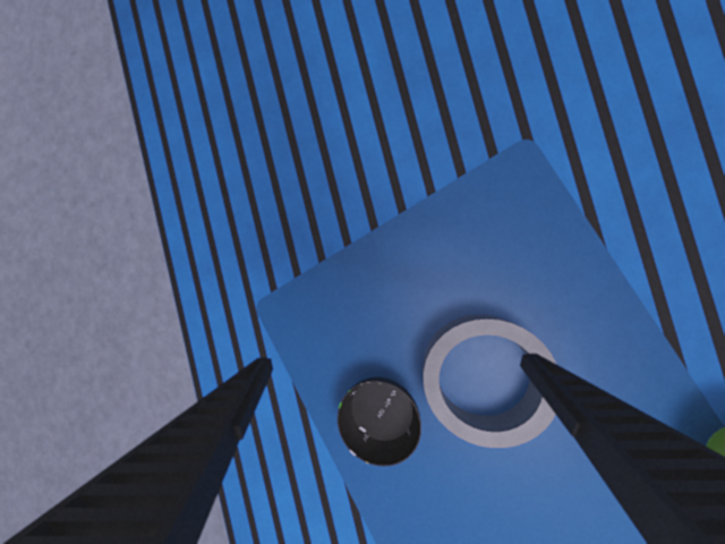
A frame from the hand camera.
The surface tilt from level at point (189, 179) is 0 degrees.
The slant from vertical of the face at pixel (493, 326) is 89 degrees.
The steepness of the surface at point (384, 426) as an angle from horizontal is 0 degrees.
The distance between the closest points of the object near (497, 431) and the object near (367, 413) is 11 millimeters.
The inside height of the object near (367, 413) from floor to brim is 23 millimeters.
